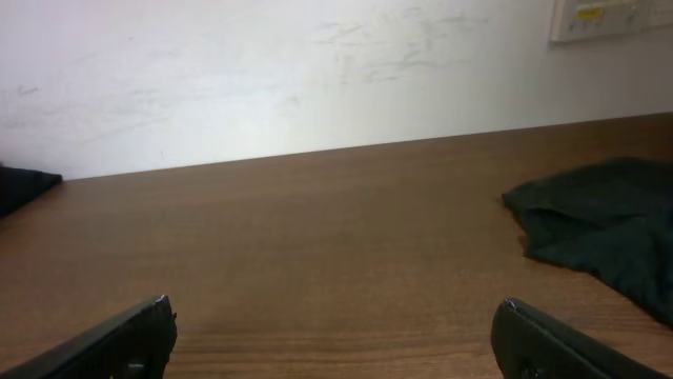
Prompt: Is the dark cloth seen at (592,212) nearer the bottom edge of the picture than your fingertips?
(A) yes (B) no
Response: B

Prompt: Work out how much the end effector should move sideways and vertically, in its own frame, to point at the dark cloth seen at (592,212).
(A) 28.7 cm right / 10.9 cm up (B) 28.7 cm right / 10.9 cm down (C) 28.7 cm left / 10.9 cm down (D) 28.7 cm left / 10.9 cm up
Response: B

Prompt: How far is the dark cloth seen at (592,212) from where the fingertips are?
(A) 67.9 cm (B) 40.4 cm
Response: B

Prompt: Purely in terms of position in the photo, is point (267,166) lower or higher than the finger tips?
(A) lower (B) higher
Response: B

